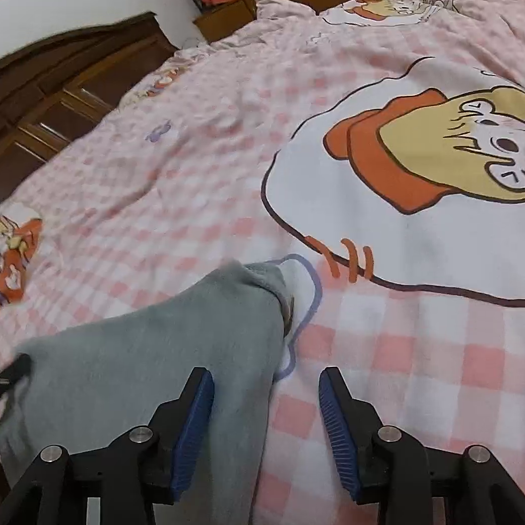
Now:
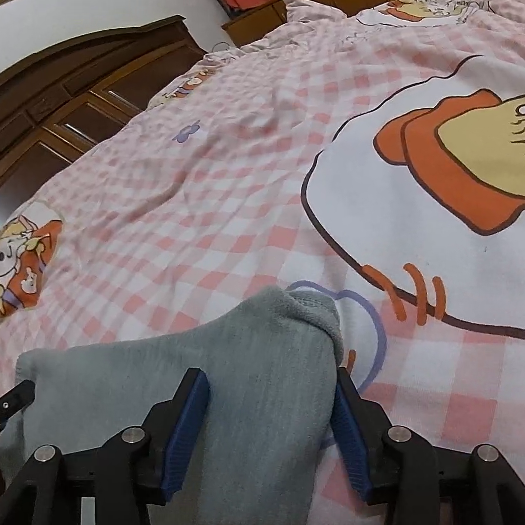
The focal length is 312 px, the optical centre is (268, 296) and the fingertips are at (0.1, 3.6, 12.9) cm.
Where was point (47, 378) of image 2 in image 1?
[42, 359]
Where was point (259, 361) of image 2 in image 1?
[221, 319]
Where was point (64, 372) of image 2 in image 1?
[57, 352]
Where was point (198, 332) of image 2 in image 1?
[173, 301]
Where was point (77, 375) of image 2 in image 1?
[70, 352]
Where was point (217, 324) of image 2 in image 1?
[191, 295]
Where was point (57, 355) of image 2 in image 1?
[49, 339]
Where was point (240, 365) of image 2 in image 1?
[205, 324]
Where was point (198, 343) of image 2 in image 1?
[177, 311]
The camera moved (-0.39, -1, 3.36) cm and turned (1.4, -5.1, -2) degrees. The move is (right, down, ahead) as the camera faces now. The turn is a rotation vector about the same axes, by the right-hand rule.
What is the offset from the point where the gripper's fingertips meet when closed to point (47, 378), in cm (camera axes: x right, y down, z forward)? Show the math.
Match in image 1: (42, 359)
Lens distortion: too large to triangulate
Depth: about 18.3 cm
Right of the camera: about -16.5 cm
Down from the camera: about 6.1 cm
Offset = (right, down, depth) - fingertips = (-16.5, 6.1, 18.3) - (0.1, 3.6, 12.9) = (-16.6, 2.5, 5.4) cm
Between the fingers? no
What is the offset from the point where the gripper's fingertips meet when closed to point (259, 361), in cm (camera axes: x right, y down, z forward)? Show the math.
Match in image 1: (221, 319)
Lens distortion: small
With the camera's turn undone = (221, 319) rotated by (-1.4, 5.1, 2) degrees = (248, 325)
Parallax in y = 325 - 361 = -36 px
Pixels from centre = 325 - 296 = 29 px
Depth = (focal length * move down - pixels from centre * move ahead) / parallax = (312 * (-1) - 29 * 3.36) / (-36) = (-312 - 97.44) / (-36) = -409.44 / (-36) = 11.4 cm
Right of the camera = (x - centre x) * depth / focal length = (259 - 268) * 11.4 / 312 = -0.3 cm
Down from the camera = (y - centre y) * depth / focal length = (361 - 296) * 11.4 / 312 = 2.4 cm
Offset = (right, down, depth) - fingertips = (-0.3, 2.4, 11.4) - (0.1, 3.6, 12.9) = (-0.4, -1.2, -1.5) cm
Between the fingers? maybe
